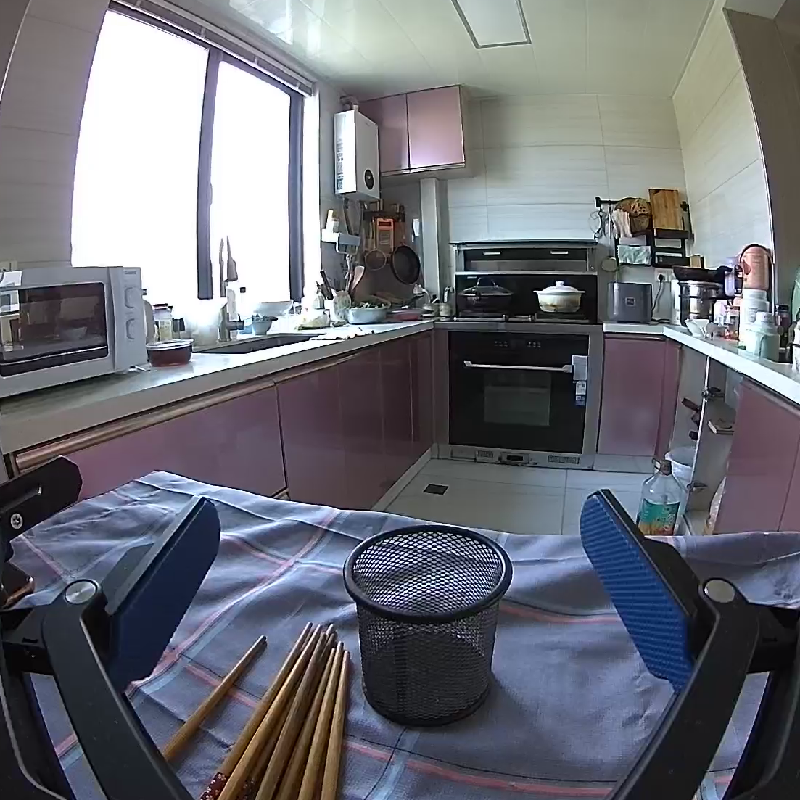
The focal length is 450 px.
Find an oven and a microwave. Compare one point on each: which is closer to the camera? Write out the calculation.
Oven: pixel (522, 392), depth ≈ 231.1 cm
Microwave: pixel (54, 323), depth ≈ 72.3 cm
Depths: 72.3 < 231.1
Answer: microwave
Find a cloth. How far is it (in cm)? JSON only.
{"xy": [566, 719], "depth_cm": 19.2}
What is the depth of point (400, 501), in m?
2.040
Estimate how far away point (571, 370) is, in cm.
217.0
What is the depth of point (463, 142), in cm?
243.4
